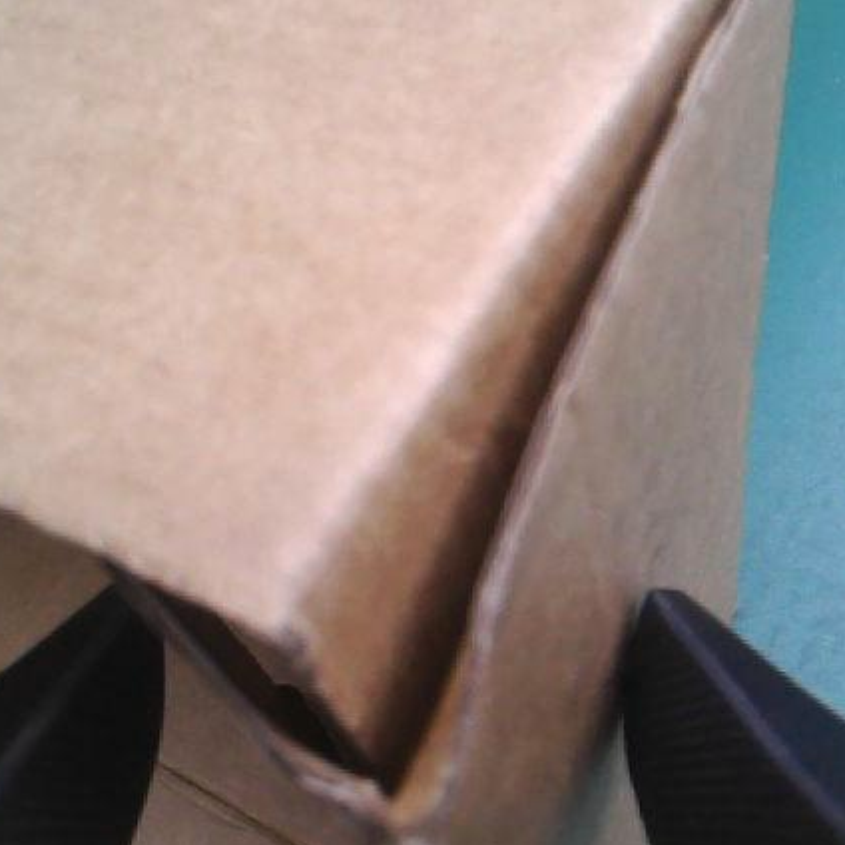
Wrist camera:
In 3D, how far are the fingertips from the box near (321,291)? 0.065 metres
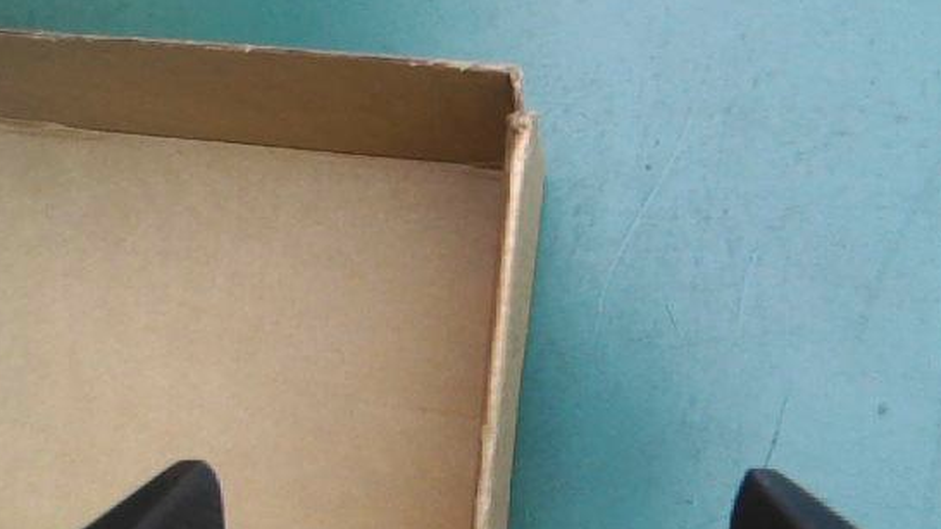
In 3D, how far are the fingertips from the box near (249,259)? 0.219 metres
